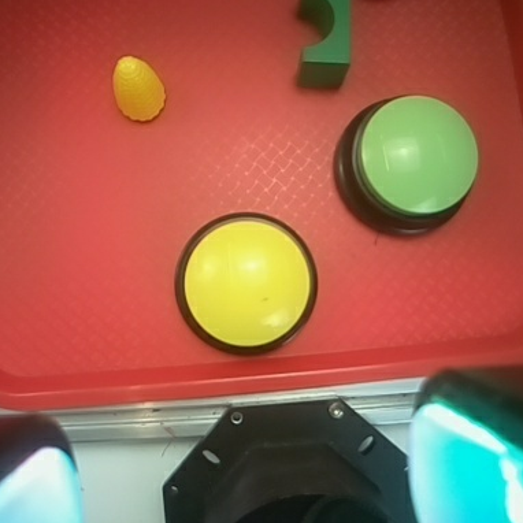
> Any idea how wide the small yellow plastic corn-cob toy near (x=138, y=89) is?
3.0 centimetres
> How far does the small yellow plastic corn-cob toy near (x=138, y=89) lie from the point of view of this shot?
26.6 centimetres
